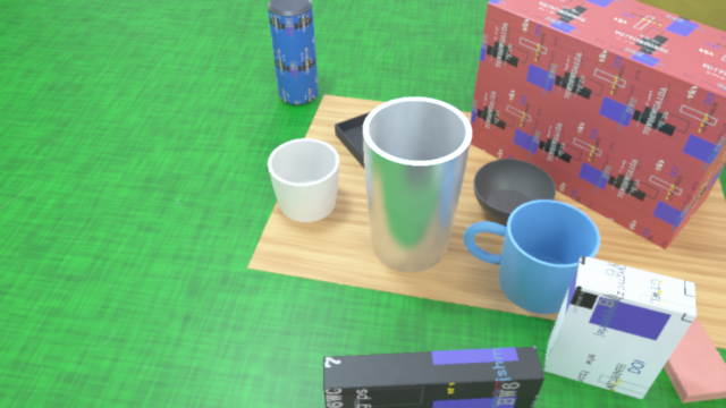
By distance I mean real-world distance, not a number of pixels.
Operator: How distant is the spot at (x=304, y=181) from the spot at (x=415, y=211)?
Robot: 19.5 centimeters
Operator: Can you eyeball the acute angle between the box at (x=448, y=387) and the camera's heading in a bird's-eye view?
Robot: 88 deg
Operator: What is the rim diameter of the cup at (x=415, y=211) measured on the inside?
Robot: 8.5 centimeters
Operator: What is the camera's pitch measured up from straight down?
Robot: 45 deg
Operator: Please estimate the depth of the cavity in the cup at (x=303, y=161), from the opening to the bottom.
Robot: 5.4 centimeters
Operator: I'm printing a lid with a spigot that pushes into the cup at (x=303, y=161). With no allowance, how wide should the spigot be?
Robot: 6.8 centimeters
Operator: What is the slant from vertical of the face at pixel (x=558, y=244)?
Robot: 3 deg
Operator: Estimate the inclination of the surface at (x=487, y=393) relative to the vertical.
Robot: 0 deg
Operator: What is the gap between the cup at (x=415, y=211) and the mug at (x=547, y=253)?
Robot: 1.4 centimeters
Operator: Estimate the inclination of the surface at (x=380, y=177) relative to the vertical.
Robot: 2 deg
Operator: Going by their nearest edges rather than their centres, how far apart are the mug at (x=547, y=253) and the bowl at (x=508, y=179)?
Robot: 1.9 centimeters
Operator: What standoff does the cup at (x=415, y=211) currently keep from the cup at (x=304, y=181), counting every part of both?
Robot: 4.5 centimeters
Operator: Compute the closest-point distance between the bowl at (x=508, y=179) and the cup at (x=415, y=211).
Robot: 3.7 centimeters
